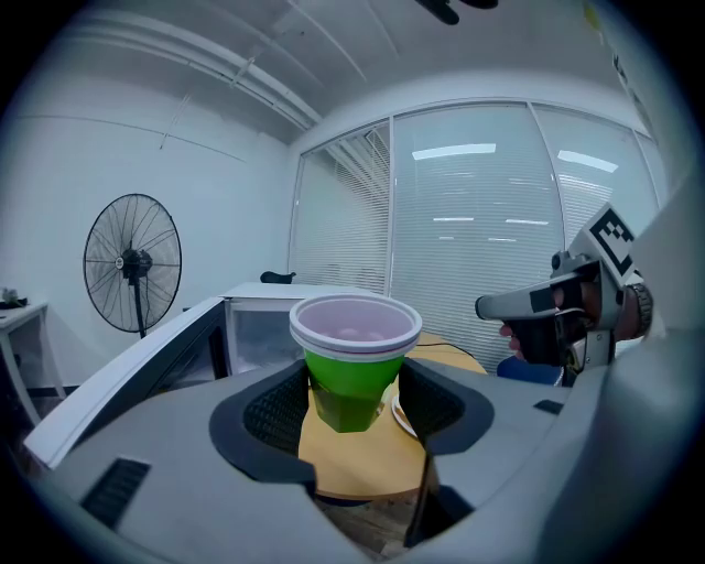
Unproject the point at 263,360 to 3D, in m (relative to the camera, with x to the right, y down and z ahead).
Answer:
(-0.289, 0.269, 0.472)

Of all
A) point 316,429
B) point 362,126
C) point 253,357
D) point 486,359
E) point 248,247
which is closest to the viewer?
point 316,429

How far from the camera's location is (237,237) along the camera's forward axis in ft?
5.03

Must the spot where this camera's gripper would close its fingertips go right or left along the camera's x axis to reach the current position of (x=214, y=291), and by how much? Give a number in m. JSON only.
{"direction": "left", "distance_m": 1.389}

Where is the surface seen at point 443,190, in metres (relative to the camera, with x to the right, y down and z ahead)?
(0.627, -0.613, 0.988)

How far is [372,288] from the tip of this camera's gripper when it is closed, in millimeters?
1167

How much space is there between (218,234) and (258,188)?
2.334 ft

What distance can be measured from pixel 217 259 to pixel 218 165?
999 mm

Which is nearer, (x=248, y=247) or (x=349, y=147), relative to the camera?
(x=349, y=147)

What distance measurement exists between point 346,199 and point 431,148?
0.83 m

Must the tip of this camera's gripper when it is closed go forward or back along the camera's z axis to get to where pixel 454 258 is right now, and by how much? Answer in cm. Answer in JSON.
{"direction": "forward", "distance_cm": 85.7}

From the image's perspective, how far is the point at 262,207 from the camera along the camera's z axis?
1730 millimetres

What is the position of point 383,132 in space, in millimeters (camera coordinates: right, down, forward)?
(284, -1328, 1211)

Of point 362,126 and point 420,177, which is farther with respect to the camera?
point 362,126

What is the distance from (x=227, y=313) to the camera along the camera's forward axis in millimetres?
317

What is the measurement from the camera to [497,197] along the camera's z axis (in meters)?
0.80

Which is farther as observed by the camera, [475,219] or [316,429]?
[475,219]

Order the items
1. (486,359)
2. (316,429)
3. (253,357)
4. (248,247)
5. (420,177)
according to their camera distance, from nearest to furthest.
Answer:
(316,429) < (253,357) < (486,359) < (420,177) < (248,247)

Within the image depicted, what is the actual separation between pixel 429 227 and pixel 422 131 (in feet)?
2.79

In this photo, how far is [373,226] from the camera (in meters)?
1.27

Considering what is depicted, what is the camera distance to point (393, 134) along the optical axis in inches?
45.42

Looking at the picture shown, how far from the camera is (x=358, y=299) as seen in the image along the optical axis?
10.7 cm

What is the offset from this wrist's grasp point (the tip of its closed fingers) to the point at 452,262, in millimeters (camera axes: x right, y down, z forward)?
(632, -155, 864)

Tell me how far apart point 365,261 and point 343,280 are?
26.3cm

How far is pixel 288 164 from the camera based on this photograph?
190.8 cm

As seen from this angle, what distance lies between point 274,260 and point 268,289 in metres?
1.59

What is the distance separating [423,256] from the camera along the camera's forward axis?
1.07 m
